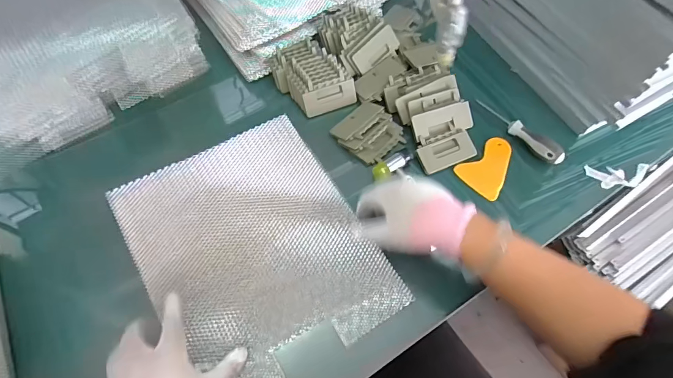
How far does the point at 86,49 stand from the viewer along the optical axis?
507mm

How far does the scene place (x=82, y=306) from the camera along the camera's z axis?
712mm

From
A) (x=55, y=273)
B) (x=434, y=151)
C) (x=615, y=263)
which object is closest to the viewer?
(x=434, y=151)

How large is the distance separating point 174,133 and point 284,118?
0.909 ft

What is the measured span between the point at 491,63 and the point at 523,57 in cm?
6.9

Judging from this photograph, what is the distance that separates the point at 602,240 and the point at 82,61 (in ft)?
2.792

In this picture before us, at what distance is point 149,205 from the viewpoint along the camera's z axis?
1.698ft

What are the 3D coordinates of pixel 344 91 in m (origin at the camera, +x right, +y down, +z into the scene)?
(0.012, -0.153, 0.606)

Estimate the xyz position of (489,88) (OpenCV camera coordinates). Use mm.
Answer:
(289, -190, 726)

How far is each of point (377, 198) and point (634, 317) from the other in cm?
26.7

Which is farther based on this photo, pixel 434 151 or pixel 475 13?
pixel 475 13

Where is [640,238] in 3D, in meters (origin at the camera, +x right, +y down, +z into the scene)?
(0.528, 0.087, 0.670)

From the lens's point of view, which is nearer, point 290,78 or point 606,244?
point 290,78

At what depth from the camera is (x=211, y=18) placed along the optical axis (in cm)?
64.7

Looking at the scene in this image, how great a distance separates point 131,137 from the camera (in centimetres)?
69.9

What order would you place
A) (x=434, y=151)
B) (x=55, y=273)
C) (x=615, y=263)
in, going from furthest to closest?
1. (x=55, y=273)
2. (x=615, y=263)
3. (x=434, y=151)

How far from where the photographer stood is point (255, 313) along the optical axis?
1.553 ft

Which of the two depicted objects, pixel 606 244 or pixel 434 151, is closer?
pixel 434 151

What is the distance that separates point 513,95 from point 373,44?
27.4 centimetres

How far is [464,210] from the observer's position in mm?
413

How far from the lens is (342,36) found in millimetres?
629

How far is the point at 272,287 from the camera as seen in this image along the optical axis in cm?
49.0

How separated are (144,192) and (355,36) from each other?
40.4 cm
